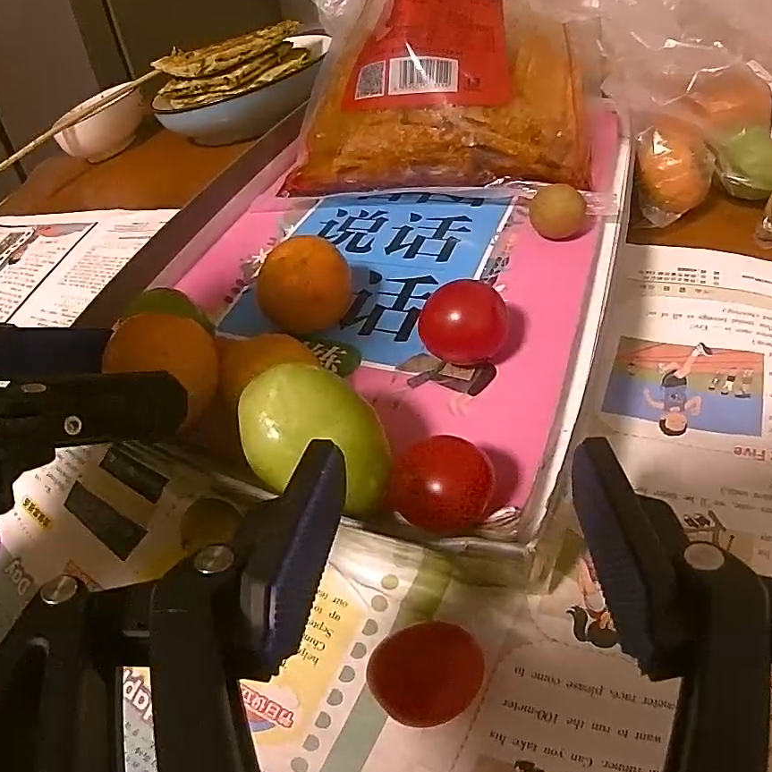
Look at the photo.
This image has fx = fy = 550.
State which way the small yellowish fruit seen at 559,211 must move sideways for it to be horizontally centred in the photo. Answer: left
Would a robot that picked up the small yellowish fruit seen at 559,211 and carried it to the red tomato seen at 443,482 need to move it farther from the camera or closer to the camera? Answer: closer
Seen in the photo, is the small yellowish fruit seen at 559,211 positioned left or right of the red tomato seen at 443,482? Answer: right
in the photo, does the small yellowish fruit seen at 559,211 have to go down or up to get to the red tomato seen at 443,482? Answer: down
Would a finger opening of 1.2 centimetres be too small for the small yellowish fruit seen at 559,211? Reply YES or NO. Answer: YES
